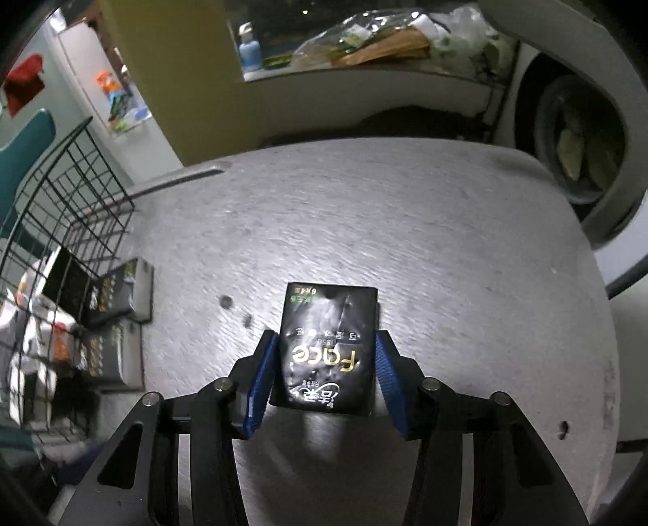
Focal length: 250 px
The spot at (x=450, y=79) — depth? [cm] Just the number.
51.8

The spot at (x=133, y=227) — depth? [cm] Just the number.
19.3

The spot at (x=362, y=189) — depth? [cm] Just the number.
18.1

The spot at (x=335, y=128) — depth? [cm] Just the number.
69.4

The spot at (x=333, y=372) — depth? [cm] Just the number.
11.3

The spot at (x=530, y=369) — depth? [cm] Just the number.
11.1

